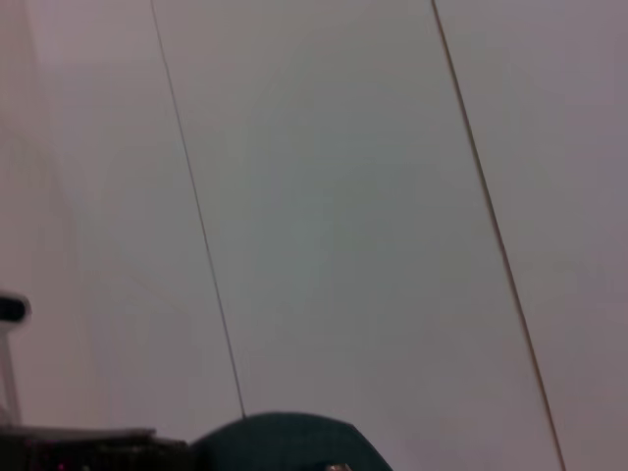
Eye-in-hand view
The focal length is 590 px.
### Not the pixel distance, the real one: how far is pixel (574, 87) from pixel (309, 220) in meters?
Approximately 0.265 m.

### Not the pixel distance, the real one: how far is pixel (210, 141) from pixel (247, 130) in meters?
Approximately 0.068 m.

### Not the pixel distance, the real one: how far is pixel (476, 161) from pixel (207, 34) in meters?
Approximately 0.363 m.

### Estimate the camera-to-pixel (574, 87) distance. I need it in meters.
It's roughly 0.398 m from the lens.

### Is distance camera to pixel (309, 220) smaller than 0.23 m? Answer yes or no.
No

